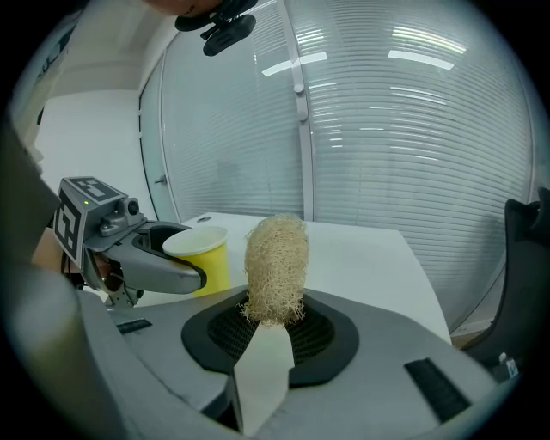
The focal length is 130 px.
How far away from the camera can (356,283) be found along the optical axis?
16.9 cm

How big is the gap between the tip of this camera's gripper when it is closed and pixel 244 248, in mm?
204

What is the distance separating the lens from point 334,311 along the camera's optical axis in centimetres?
6.2

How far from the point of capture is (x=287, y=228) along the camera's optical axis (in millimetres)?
103

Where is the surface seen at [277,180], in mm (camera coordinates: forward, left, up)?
(473, -9, 142)

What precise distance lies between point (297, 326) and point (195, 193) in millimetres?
867

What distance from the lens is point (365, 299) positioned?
0.140 m

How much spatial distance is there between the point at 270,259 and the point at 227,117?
2.046ft

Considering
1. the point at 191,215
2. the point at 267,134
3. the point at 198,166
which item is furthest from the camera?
the point at 191,215

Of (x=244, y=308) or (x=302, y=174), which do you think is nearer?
(x=244, y=308)

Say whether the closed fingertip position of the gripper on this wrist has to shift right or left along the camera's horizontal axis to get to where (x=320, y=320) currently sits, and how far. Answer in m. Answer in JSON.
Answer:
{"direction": "right", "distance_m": 0.034}

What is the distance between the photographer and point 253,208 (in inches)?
22.52

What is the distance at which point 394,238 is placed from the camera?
0.250m

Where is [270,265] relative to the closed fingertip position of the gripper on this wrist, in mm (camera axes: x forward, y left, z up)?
(-18, -4, 20)

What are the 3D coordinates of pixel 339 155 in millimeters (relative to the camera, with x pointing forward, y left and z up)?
(347, -198, 194)

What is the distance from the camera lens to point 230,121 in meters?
0.457

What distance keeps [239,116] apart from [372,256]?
2.057 feet

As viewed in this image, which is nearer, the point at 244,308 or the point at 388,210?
the point at 244,308

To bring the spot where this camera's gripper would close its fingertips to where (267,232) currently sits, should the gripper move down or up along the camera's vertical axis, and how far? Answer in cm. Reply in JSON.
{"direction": "up", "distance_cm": 4.2}

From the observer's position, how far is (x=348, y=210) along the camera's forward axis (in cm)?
39.8

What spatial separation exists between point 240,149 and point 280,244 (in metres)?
0.518

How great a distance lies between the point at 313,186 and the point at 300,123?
0.203m

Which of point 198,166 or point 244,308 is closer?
point 244,308

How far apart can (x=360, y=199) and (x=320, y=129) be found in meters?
0.253

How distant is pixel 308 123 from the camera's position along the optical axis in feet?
1.101

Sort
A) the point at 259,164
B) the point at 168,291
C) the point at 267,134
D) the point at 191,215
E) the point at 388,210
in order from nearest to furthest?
the point at 168,291, the point at 388,210, the point at 267,134, the point at 259,164, the point at 191,215

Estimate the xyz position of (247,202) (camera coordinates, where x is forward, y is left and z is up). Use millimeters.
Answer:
(575, 124, 75)
